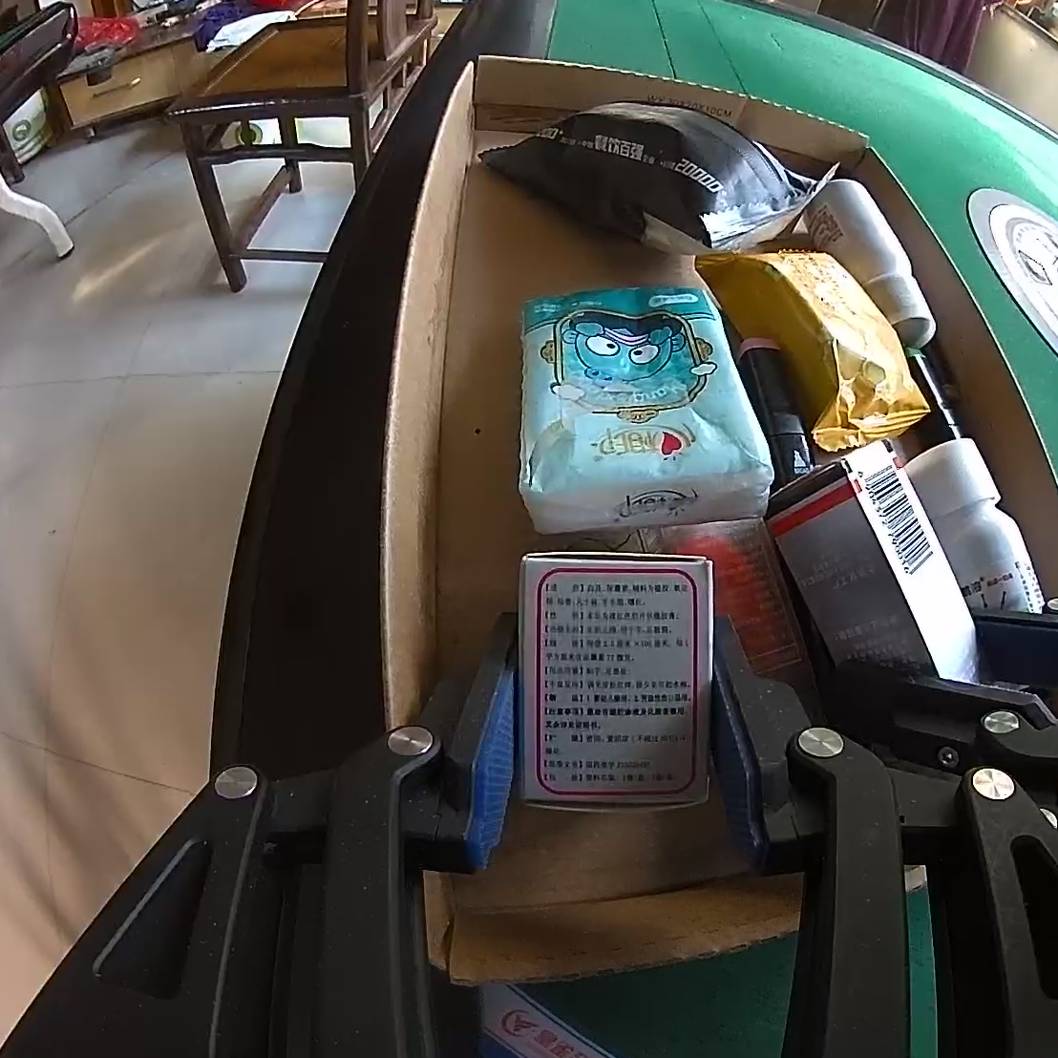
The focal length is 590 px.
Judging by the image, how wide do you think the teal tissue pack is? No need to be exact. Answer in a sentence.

I'd estimate 52 millimetres.

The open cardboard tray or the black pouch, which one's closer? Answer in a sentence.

It's the open cardboard tray.

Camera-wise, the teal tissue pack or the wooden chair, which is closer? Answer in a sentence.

The teal tissue pack is closer to the camera.

